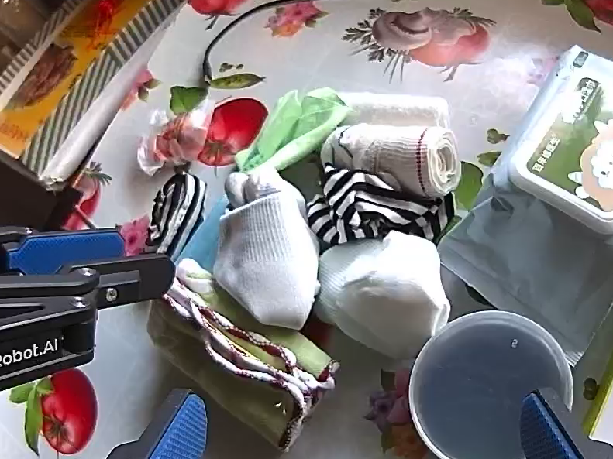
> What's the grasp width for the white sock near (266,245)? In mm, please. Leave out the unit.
55
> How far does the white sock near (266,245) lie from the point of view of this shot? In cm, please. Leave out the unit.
24.0
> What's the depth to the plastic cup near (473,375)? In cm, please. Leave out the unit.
19.7
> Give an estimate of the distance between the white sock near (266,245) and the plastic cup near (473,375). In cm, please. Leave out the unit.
12.0
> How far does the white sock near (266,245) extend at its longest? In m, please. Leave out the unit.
0.078
